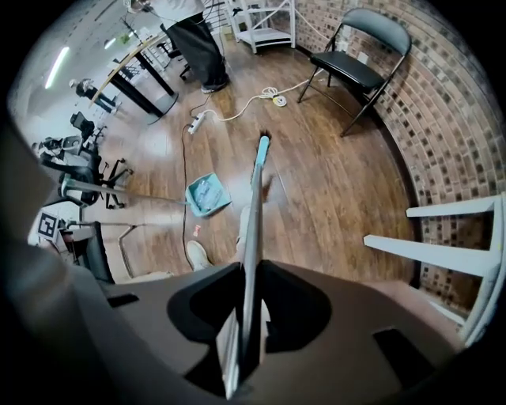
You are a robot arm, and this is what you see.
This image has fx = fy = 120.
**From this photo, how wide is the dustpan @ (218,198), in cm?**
26.1

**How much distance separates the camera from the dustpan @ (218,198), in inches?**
30.2

